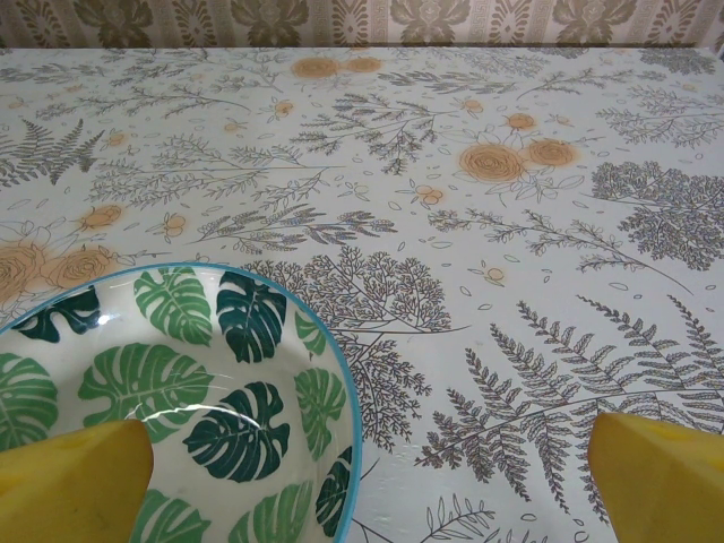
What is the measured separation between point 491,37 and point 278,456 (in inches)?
15.73

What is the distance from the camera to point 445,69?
0.362 metres

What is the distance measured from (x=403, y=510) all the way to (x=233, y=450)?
2.47 inches

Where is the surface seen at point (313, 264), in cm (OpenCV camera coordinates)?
(-2.6, -0.4, 22.5)

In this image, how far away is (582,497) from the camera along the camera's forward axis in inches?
6.00

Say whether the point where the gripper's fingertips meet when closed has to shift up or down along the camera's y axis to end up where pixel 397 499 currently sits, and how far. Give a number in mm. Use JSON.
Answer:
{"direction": "down", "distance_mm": 44}

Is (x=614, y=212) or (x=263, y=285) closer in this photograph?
(x=263, y=285)

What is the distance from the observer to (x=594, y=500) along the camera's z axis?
152mm

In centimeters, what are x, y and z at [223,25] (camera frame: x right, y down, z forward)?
(-12.9, -22.4, 39.9)

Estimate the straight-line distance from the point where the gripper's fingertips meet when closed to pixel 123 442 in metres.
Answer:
0.049

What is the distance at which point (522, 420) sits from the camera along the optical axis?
171 mm

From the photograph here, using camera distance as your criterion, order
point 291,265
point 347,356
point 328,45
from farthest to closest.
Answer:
point 328,45, point 291,265, point 347,356

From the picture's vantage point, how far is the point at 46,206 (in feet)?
0.846

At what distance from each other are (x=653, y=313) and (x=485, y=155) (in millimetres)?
136

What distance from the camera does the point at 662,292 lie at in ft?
0.688

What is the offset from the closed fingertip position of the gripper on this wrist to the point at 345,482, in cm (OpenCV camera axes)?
(-0.6, 1.6, 1.5)

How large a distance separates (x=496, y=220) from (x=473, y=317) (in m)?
0.068

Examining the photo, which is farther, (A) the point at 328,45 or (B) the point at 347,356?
(A) the point at 328,45

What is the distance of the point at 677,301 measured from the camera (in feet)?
0.676

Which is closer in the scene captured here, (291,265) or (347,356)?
(347,356)

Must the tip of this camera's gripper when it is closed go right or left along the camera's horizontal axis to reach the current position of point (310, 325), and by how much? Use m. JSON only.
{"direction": "left", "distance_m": 0.018}

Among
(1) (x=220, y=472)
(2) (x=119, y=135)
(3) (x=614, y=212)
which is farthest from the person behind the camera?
(2) (x=119, y=135)

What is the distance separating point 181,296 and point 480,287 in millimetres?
134

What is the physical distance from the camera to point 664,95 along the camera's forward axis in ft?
1.086

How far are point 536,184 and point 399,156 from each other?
0.086 meters

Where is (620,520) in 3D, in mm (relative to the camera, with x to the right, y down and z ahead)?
(50, 48, 85)

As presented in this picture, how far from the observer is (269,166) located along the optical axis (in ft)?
0.917
